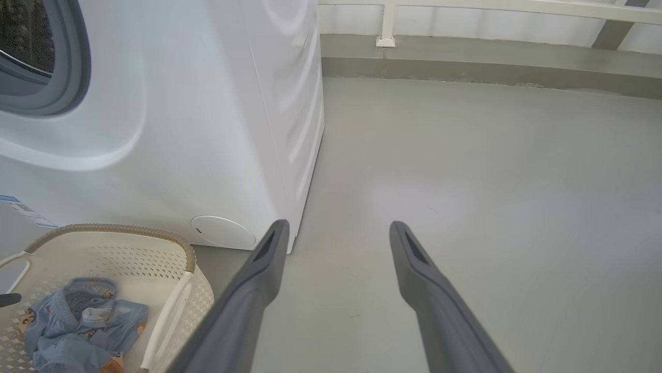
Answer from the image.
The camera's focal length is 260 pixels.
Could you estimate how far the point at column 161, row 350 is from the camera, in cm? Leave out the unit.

26.2

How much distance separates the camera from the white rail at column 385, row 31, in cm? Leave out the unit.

85.4

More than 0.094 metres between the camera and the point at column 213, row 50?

Yes.

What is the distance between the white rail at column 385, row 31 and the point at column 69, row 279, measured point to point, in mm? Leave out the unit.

1022

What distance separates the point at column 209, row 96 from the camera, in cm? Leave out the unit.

22.2

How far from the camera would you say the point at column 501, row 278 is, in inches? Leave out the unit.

16.2

